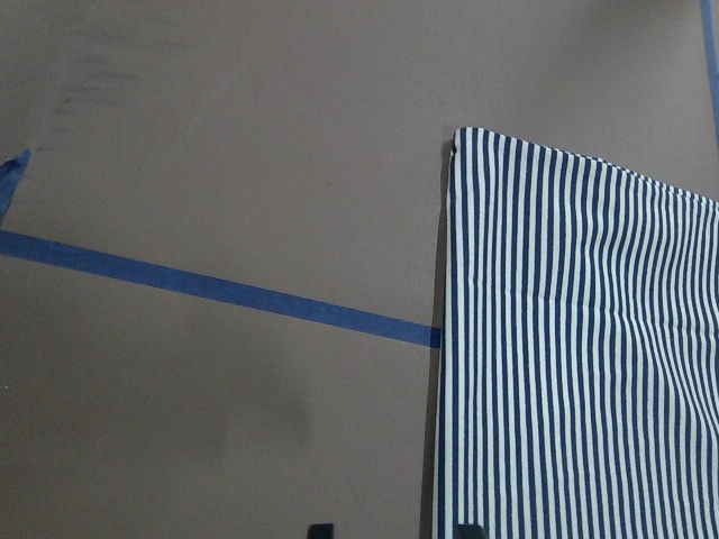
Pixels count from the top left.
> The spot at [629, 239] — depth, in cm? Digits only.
30.3
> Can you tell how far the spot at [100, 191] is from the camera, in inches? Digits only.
9.0
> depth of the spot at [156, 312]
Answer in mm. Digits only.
220
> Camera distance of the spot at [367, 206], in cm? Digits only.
26.4
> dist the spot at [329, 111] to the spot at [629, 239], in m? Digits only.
0.187
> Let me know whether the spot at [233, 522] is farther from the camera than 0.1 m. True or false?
True
